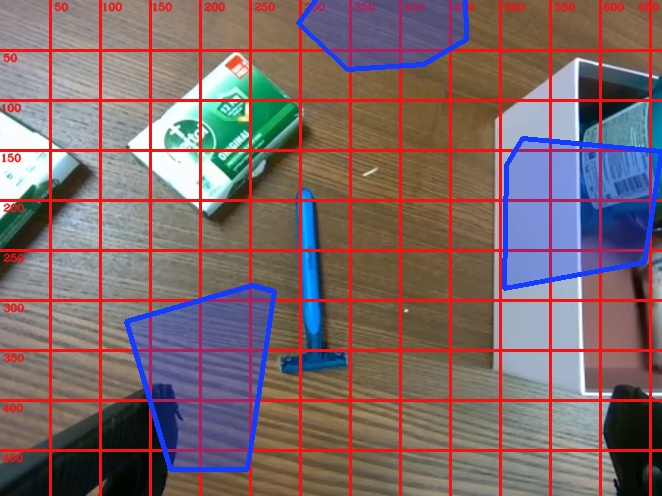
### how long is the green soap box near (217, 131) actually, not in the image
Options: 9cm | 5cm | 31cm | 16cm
9cm

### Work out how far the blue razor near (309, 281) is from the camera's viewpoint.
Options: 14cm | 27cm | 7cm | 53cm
27cm

